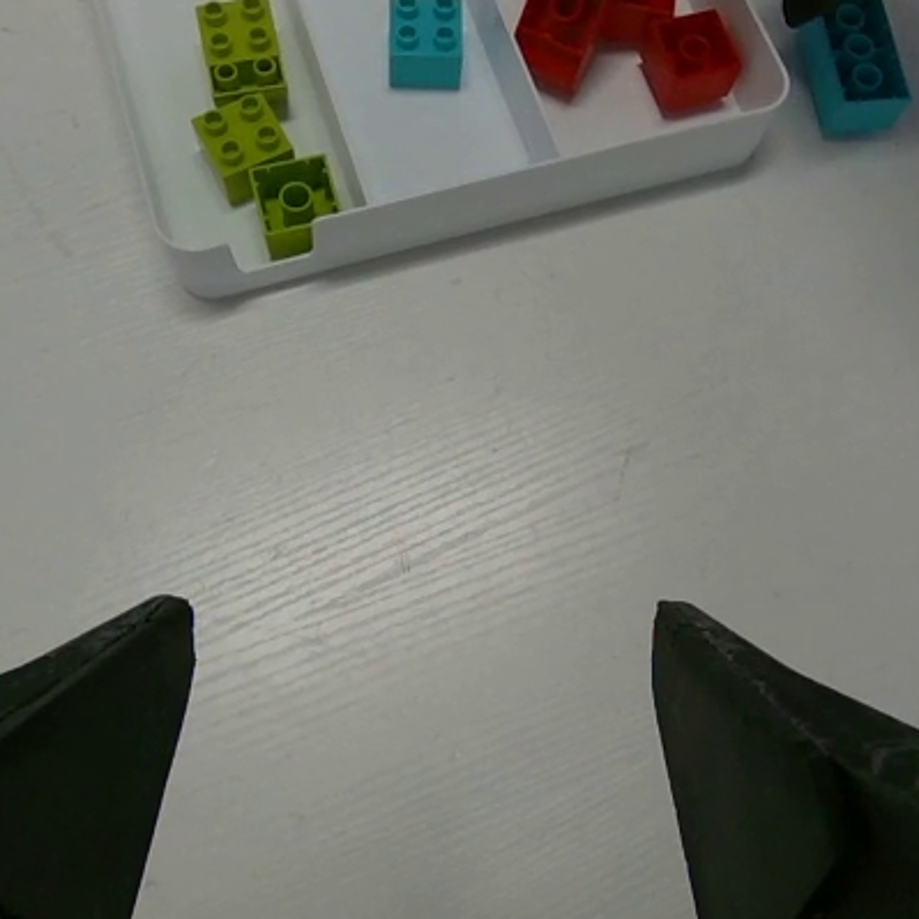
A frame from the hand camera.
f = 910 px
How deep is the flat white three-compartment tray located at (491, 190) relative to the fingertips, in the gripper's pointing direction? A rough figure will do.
10 inches.
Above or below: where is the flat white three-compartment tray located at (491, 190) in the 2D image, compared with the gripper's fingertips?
Above.
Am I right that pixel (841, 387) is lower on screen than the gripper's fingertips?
No.
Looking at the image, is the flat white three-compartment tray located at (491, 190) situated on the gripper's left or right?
Right.
